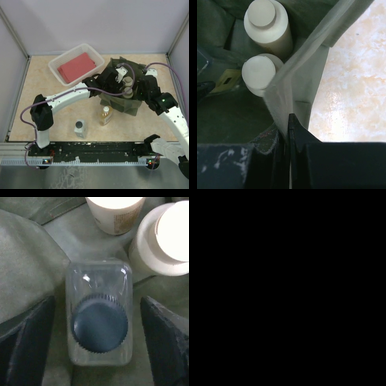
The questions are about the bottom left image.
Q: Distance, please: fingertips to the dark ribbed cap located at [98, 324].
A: 3.6 centimeters
